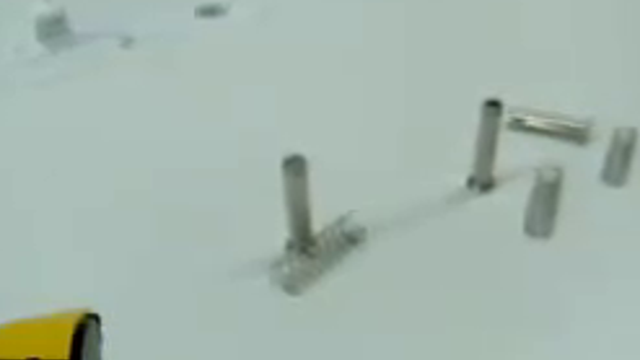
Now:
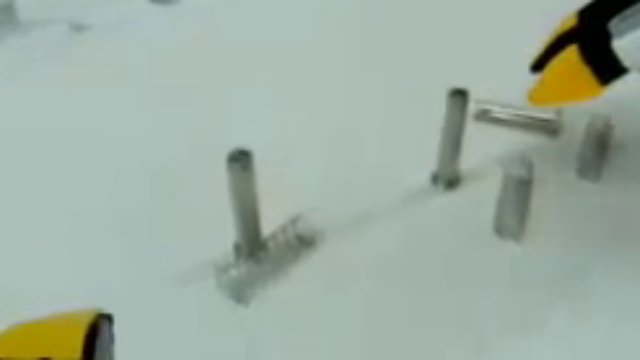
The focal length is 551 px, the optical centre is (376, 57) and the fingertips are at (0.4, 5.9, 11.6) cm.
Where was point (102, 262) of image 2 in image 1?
[157, 260]
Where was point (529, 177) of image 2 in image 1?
[559, 180]
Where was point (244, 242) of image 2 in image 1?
[297, 239]
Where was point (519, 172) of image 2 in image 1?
[549, 176]
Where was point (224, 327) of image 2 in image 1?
[274, 320]
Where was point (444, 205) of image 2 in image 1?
[480, 207]
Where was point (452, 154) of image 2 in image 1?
[486, 159]
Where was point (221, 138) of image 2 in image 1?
[272, 145]
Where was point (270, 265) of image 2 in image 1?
[320, 261]
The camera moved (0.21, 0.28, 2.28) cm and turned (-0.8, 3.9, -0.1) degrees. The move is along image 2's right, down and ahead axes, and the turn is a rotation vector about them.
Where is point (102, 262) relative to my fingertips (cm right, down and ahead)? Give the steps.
Same point in image 1: (157, 260)
Lens distortion: too large to triangulate
Depth by eye ≈ 22.8 cm
Right of the camera ≈ -13.2 cm
Down from the camera ≈ 9.9 cm
Offset = (right, down, depth) − fingertips = (-13.2, 9.9, 22.8) − (0.4, 5.9, 11.6) = (-13.6, 4.0, 11.2) cm
Between the fingers? no
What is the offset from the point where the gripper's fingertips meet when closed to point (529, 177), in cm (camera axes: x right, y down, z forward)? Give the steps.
Same point in image 1: (559, 180)
Lens distortion: too large to triangulate
Depth by eye ≈ 29.2 cm
Right of the camera ≈ 8.5 cm
Down from the camera ≈ 6.6 cm
Offset = (right, down, depth) − fingertips = (8.5, 6.6, 29.2) − (0.4, 5.9, 11.6) = (8.1, 0.7, 17.6) cm
Between the fingers? no
